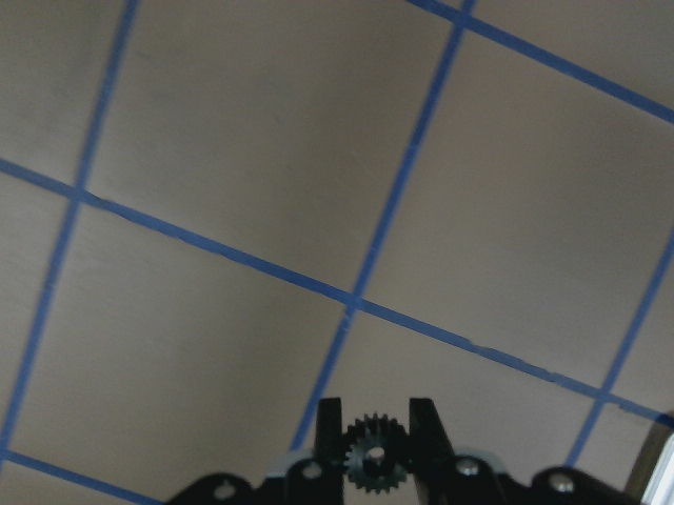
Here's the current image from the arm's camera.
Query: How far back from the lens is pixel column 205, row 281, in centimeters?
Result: 40.7 cm.
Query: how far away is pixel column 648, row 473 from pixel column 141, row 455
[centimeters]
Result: 46.1 cm.
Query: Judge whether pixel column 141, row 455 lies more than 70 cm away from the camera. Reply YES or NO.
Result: NO.
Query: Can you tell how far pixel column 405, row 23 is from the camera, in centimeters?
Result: 38.0 cm.
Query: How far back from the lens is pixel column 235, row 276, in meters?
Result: 0.407 m.
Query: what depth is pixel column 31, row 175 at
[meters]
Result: 0.388 m.
